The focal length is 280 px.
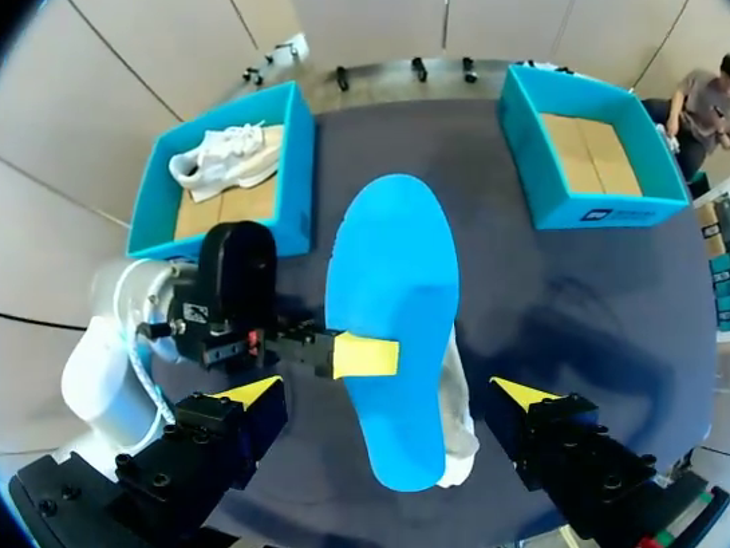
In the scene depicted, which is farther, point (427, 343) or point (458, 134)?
point (458, 134)

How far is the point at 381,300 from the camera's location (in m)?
0.180

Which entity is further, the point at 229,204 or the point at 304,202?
the point at 229,204

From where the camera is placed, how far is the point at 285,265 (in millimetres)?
502

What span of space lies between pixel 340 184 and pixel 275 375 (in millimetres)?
373

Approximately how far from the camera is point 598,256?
411 mm

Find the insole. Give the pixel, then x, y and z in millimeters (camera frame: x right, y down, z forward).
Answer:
(393, 319), at (18, 29, 177)

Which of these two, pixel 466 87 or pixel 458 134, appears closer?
pixel 458 134

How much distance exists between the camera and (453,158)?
496mm

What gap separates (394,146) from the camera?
520 millimetres

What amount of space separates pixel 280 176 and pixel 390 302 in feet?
0.950

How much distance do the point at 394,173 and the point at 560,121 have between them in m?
0.434

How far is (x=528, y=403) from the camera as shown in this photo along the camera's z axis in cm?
7.5

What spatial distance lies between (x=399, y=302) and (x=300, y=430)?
1.282 ft

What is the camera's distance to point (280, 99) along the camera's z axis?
0.456m

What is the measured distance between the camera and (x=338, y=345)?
0.160 meters

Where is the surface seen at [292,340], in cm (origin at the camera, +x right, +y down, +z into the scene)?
(-4.5, 4.1, 16.9)

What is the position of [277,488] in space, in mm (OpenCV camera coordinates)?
(-181, 416, 417)
